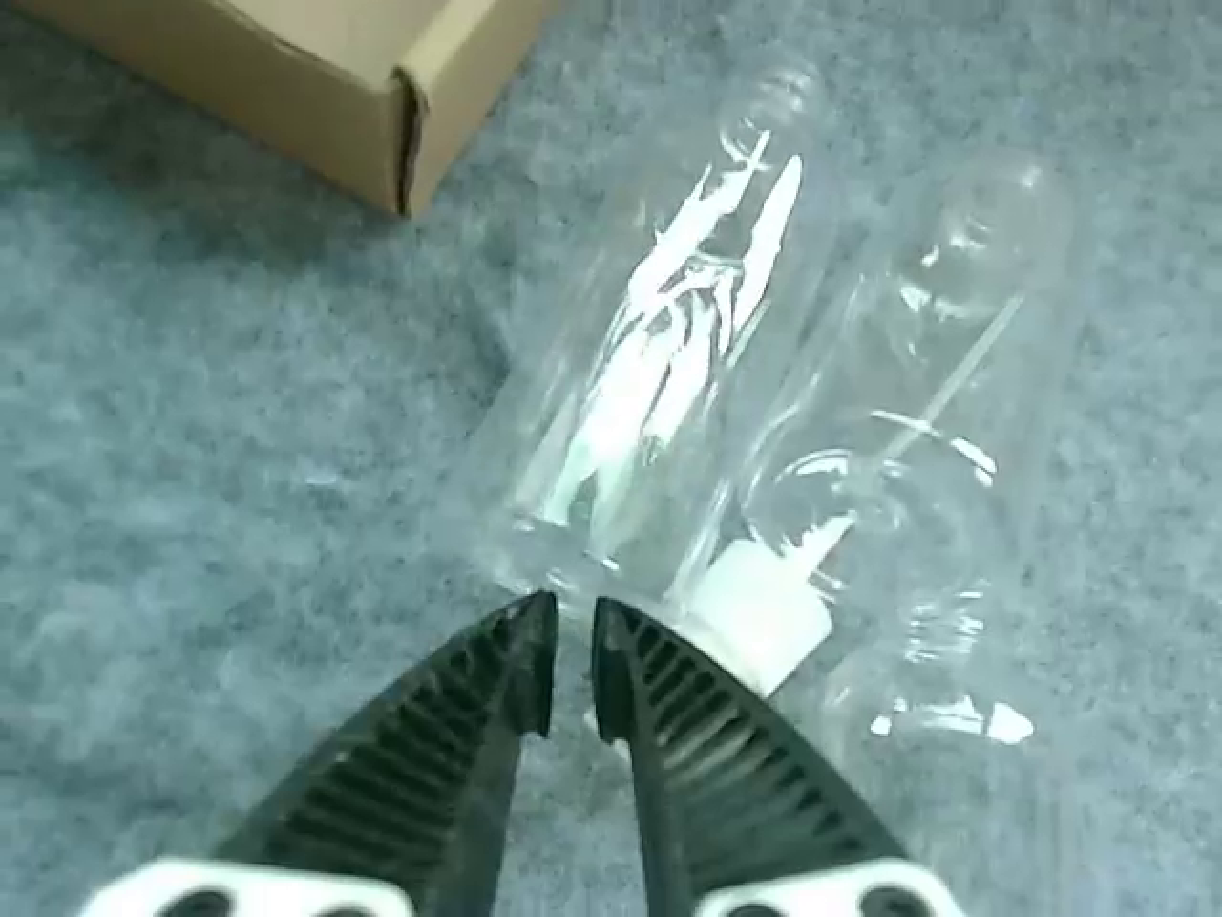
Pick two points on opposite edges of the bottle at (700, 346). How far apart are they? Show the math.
Real size ~ 4.6 cm
Edge pixels: (565, 277), (777, 386)
Size in pixels = sqrt((777 - 565)**2 + (386 - 277)**2) = 238 px
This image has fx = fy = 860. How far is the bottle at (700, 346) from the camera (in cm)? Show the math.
Depth = focal length * real size / size in pixels = 860 * 4.6 / 238 = 16.6 cm
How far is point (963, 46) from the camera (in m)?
0.210
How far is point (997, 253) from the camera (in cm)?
19.3
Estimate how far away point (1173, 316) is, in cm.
20.3
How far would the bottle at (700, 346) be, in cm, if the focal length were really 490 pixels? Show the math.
Depth = focal length * real size / size in pixels = 490 * 4.6 / 238 = 9.5 cm
